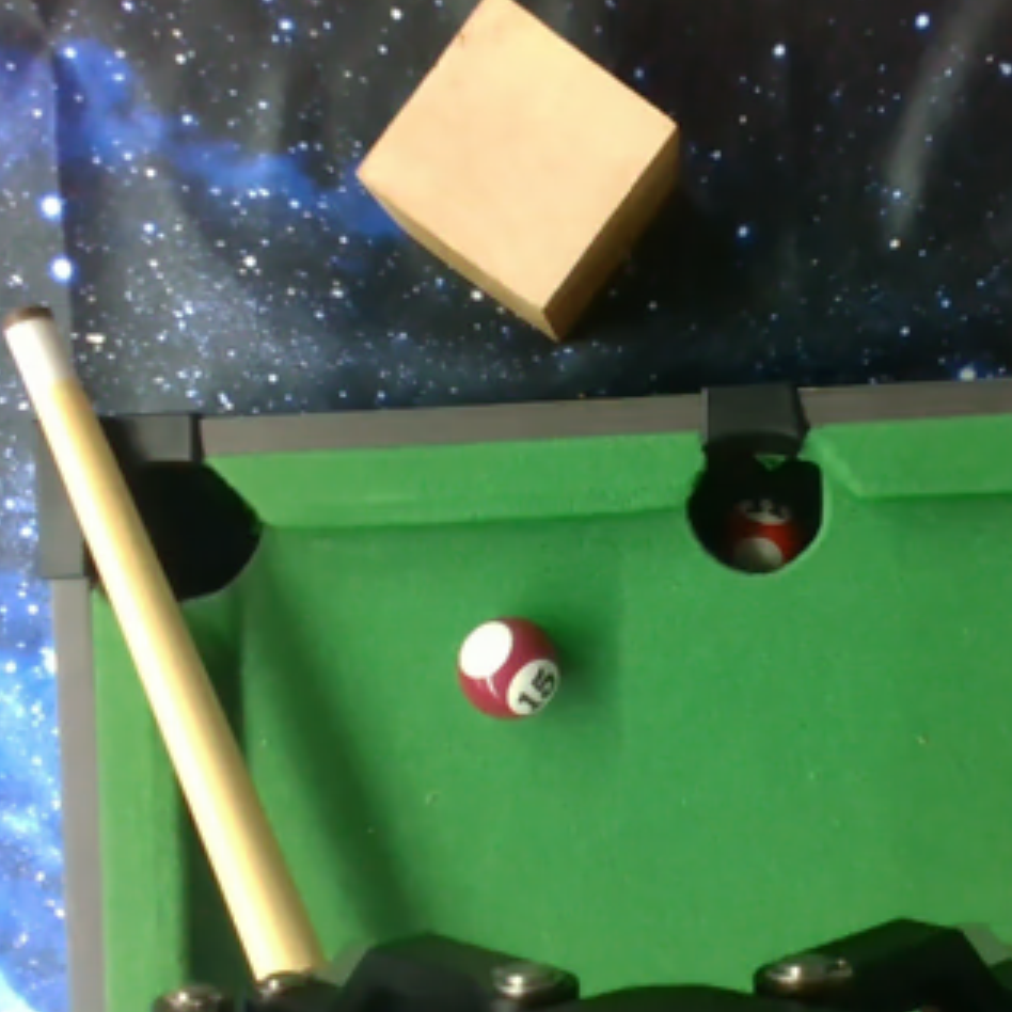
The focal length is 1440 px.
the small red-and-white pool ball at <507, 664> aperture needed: 2.3cm
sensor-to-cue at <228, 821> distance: 32.8cm
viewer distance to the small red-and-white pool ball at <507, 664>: 33.8cm
